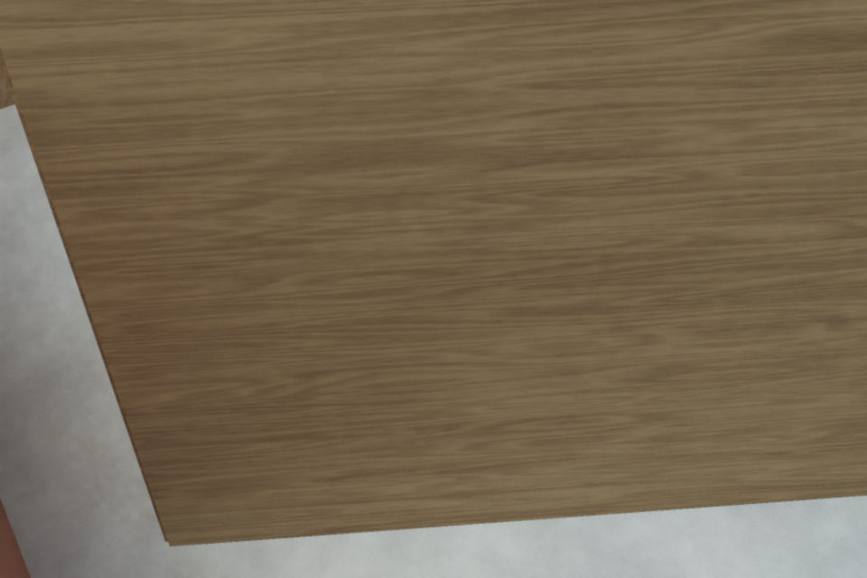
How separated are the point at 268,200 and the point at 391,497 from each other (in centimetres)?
26.9

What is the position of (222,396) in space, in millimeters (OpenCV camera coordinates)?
(-110, 56, 670)

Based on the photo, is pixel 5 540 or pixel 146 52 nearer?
pixel 146 52

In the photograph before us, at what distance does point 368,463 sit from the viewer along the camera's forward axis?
734 millimetres

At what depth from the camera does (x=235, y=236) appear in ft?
1.881

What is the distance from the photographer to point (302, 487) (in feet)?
2.454

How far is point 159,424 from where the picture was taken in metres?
0.685

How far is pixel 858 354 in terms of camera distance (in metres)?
0.688

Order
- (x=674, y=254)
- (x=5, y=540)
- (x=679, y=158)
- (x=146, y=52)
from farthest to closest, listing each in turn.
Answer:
(x=5, y=540) > (x=674, y=254) > (x=679, y=158) > (x=146, y=52)

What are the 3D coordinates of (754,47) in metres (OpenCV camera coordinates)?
(0.128, -0.096, 0.511)

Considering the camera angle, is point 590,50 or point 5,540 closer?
point 590,50

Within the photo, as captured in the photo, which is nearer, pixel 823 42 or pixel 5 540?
pixel 823 42

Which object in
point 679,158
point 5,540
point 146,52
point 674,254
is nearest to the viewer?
point 146,52

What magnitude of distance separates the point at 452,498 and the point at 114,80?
1.212ft

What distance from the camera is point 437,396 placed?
686 millimetres

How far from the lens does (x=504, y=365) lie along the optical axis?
669 mm

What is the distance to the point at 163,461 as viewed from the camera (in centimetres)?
71.4

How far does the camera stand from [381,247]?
1.929ft

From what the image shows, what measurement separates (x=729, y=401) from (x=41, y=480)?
433mm

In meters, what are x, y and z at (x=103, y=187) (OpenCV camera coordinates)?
(-0.140, -0.043, 0.543)

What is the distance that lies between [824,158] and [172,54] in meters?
0.284

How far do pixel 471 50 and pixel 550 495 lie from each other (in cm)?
35.9

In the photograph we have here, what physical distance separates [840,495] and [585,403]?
0.215 meters
